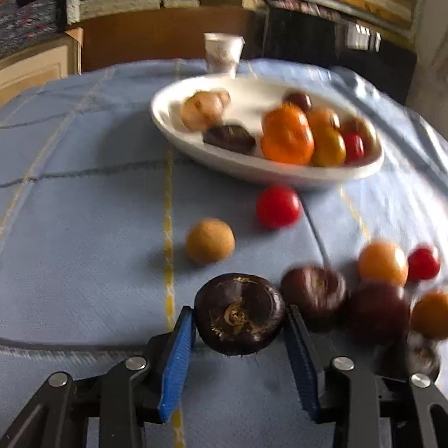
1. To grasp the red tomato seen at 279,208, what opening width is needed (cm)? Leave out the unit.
3.2
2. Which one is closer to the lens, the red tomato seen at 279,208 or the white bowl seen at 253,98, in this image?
red tomato
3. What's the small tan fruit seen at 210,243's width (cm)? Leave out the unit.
3.0
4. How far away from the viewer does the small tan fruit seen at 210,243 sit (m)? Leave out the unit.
0.153
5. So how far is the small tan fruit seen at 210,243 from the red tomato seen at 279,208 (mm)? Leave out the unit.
55
